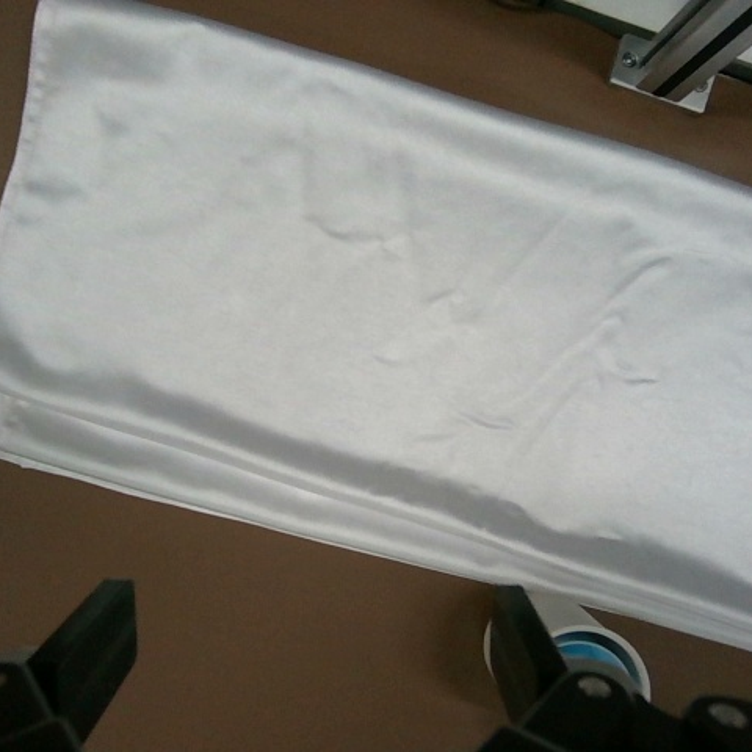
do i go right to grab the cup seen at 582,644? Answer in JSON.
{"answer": true}

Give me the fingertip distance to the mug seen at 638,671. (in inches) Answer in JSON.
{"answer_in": 13.0}

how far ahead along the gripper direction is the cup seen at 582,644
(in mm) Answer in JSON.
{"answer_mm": 229}

